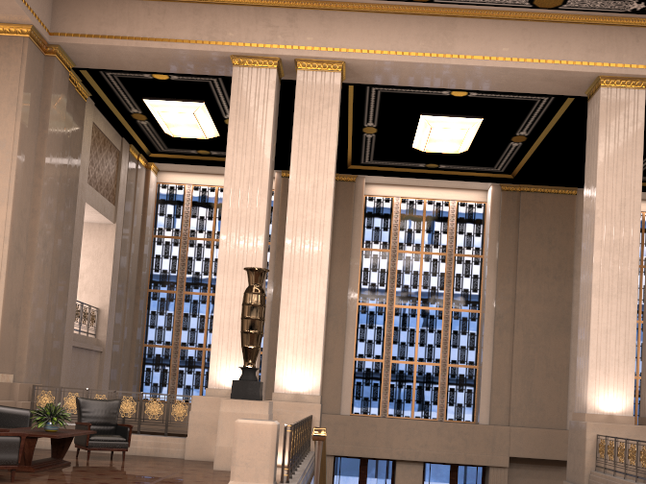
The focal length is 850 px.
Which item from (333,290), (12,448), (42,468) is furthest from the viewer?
(333,290)

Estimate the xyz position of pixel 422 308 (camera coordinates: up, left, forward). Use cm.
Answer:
(-161, -240, 2033)

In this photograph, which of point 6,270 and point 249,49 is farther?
point 249,49

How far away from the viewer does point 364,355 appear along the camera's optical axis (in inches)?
794

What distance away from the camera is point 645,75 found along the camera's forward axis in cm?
1342

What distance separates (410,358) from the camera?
2012 cm

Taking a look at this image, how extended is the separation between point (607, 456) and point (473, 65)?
6.25 meters

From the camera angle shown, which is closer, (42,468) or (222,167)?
(42,468)

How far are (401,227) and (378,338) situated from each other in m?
2.77

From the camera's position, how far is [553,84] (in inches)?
551

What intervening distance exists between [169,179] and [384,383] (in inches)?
285

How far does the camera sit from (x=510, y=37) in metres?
13.6

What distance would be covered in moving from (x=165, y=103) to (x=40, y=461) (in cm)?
844

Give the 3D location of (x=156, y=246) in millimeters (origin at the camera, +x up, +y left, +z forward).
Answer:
(-118, 4071, 20793)

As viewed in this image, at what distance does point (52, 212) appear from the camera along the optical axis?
13937 mm

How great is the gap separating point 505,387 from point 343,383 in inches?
147

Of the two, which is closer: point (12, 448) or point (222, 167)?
point (12, 448)

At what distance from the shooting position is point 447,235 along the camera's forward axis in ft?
67.7

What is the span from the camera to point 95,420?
1172 centimetres

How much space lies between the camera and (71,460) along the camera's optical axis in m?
11.0

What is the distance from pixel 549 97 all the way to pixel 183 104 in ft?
22.1

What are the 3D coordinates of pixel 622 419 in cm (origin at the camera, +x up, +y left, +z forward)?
(-267, -453, 1258)

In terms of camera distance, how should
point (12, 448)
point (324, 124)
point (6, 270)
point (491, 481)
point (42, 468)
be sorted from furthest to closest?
point (491, 481), point (324, 124), point (6, 270), point (42, 468), point (12, 448)
